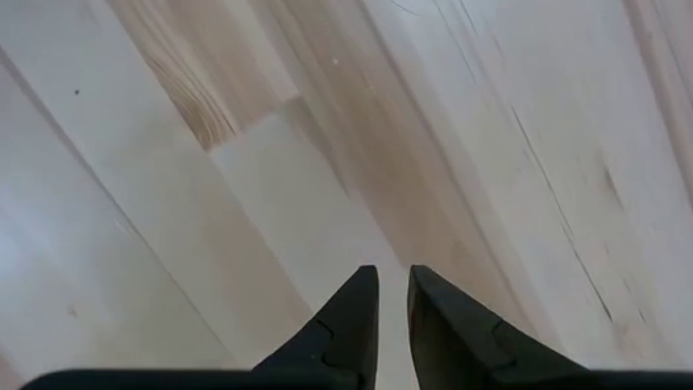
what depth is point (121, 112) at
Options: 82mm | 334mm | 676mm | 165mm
165mm
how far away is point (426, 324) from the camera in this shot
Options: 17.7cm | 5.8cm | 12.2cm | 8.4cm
8.4cm
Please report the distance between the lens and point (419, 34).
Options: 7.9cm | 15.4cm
15.4cm
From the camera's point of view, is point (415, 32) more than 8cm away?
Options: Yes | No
Yes
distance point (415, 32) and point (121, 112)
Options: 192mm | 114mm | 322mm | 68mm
114mm
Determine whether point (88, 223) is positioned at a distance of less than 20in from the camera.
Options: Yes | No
Yes
